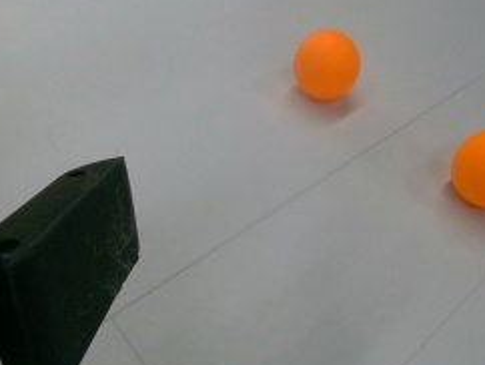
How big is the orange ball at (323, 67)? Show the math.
Real size ≈ 3.9 cm
Opposite edges: (302, 89), (351, 40)
Apparent size = √((351 - 302)² + (89 - 40)²) = 69 px
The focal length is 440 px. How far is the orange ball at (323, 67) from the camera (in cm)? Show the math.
Distance = focal length × real size / apparent size = 440 × 3.9 / 69 = 24.9 cm
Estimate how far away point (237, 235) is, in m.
0.204
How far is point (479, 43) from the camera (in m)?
0.336
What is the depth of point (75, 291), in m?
0.073
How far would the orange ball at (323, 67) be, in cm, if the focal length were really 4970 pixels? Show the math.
Distance = focal length × real size / apparent size = 4970 × 3.9 / 69 = 280.9 cm
